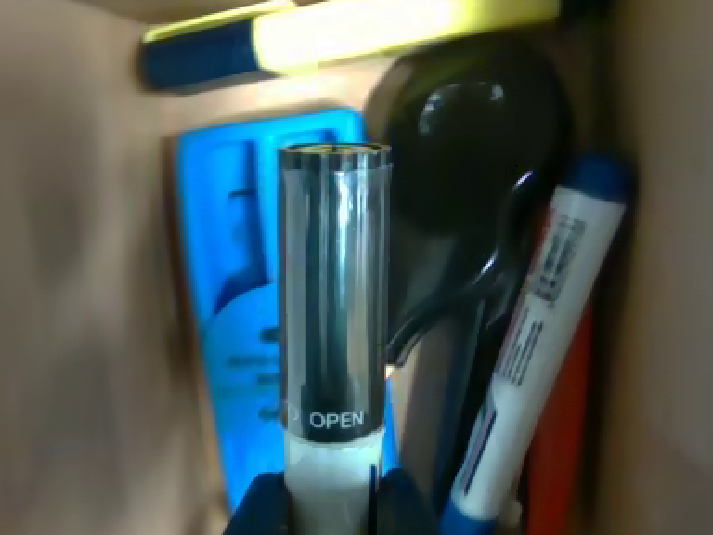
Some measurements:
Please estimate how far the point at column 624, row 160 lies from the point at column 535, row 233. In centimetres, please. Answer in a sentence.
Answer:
The point at column 535, row 233 lies at a distance from the point at column 624, row 160 of about 2.7 cm.
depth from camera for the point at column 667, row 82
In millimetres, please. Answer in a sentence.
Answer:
The estimated depth of the point at column 667, row 82 from the camera is 117 mm.
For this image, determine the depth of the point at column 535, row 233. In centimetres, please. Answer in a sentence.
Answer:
The range from the camera to the point at column 535, row 233 is 15.8 cm.
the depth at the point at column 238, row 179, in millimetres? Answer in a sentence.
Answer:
The point at column 238, row 179 has a depth from the camera of 173 mm.
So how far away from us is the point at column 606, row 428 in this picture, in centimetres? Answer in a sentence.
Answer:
Seen from the camera, the point at column 606, row 428 lies at a depth of 16.9 cm.
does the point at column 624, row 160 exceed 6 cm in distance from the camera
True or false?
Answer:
True
